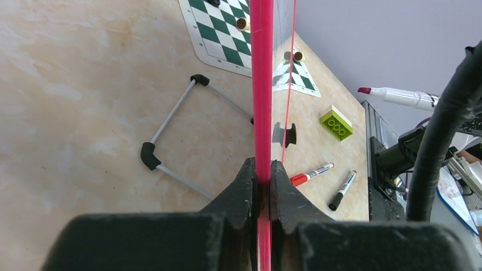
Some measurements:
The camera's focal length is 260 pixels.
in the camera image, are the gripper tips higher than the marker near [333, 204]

Yes.

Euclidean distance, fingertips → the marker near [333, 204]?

Around 10.9 inches.

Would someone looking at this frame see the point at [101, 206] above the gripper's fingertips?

No.

